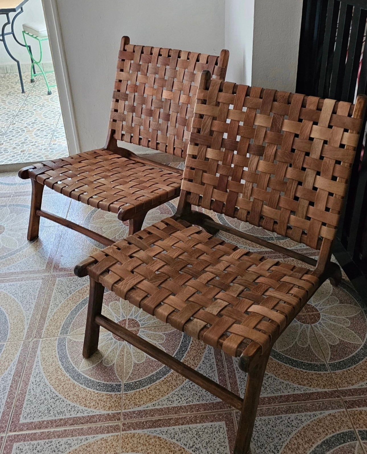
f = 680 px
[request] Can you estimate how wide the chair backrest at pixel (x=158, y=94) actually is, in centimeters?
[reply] 49.3 centimeters.
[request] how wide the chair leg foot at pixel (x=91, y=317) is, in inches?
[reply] 1.9 inches.
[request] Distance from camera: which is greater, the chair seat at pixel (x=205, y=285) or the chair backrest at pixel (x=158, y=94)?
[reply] The chair backrest.
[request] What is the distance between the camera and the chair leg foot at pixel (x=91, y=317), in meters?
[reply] 2.517 meters.
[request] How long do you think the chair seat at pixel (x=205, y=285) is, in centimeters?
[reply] 71.9 centimeters.
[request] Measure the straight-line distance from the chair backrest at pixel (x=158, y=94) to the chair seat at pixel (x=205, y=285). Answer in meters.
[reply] 1.153 meters.
